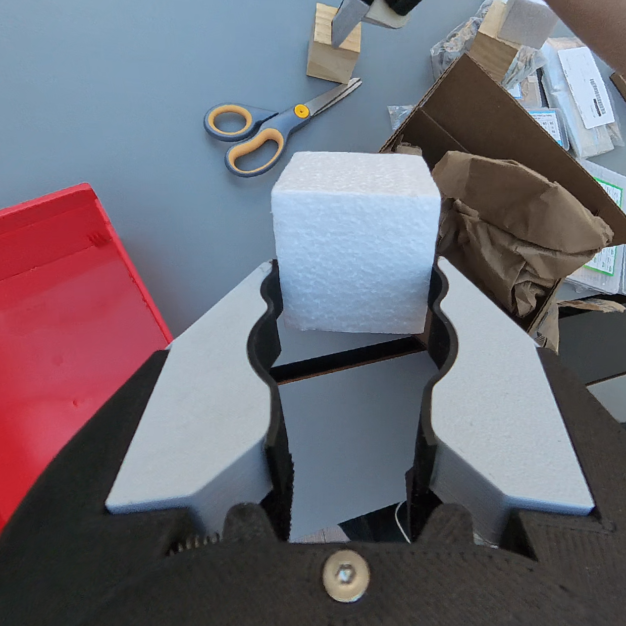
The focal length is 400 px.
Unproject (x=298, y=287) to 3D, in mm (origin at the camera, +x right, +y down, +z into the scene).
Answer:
(-3, -9, 131)

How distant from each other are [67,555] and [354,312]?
0.307 feet

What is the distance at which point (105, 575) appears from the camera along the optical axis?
0.059m

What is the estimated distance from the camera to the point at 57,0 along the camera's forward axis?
1.402 feet

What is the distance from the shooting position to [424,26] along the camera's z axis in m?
0.494

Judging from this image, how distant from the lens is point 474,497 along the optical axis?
6.4 cm

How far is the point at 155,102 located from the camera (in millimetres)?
436

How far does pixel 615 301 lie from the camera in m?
0.487

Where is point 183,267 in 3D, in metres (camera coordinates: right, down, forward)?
(-0.128, -0.049, 0.430)

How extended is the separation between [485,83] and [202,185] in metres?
0.293

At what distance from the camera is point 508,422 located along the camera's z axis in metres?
0.071

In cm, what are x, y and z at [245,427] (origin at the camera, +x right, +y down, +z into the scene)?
(-1.2, 2.1, 7.7)

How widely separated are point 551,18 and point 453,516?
0.500 meters

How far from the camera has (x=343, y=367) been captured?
45.4 centimetres

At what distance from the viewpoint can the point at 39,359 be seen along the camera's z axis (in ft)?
1.317
